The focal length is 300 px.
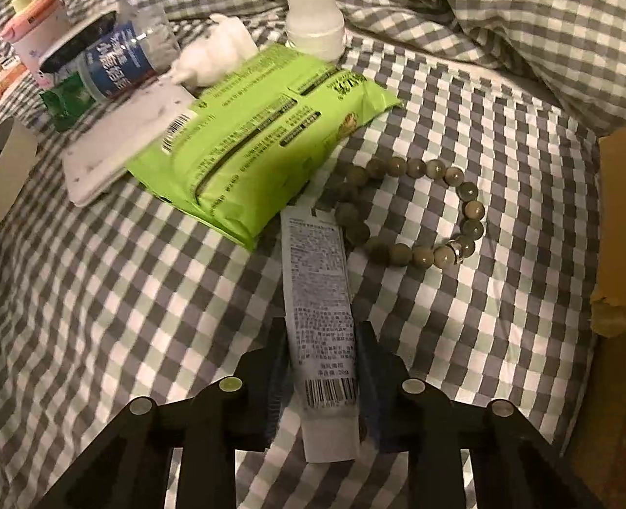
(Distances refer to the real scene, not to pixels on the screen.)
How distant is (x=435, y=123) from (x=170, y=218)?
177 millimetres

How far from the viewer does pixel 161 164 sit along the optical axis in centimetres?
14.8

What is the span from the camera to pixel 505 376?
11.9 cm

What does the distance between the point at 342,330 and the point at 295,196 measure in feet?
0.257

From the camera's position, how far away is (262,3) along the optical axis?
0.220 meters

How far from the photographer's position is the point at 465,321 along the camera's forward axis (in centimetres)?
13.3

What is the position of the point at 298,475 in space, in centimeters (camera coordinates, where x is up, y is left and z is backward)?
(-10.1, 0.8, -11.1)

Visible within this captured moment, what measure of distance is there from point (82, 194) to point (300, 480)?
200 mm

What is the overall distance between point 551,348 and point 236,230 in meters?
0.174

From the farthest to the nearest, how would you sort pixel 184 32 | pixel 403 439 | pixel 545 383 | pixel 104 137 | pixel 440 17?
pixel 184 32 → pixel 440 17 → pixel 104 137 → pixel 545 383 → pixel 403 439

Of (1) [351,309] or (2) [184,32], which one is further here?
(2) [184,32]

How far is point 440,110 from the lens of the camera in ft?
0.588

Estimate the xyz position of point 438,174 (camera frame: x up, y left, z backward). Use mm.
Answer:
(46, -71, -157)

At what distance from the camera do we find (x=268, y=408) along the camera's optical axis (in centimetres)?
7.4

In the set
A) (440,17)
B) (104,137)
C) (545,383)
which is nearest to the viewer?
(545,383)

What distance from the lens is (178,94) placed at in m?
0.168

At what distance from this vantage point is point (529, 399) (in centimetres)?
11.2

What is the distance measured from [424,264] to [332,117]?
8.7 centimetres

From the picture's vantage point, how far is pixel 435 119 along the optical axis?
176mm

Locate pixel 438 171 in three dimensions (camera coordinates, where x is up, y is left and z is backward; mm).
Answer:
(47, -71, -156)

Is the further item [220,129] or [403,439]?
[220,129]

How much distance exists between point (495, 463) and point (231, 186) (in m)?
0.140

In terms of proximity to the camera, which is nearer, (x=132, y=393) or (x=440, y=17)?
(x=132, y=393)
